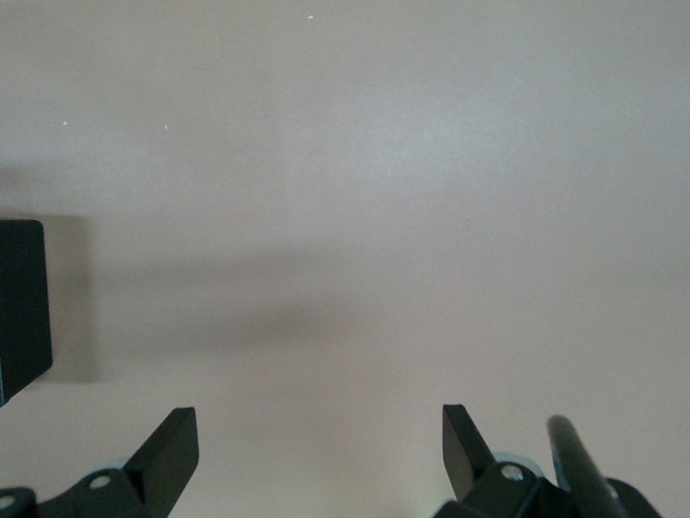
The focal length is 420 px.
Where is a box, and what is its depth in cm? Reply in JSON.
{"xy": [21, 308], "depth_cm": 53.4}
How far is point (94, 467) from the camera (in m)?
0.640
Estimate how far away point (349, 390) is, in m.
0.619
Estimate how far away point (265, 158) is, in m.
0.566
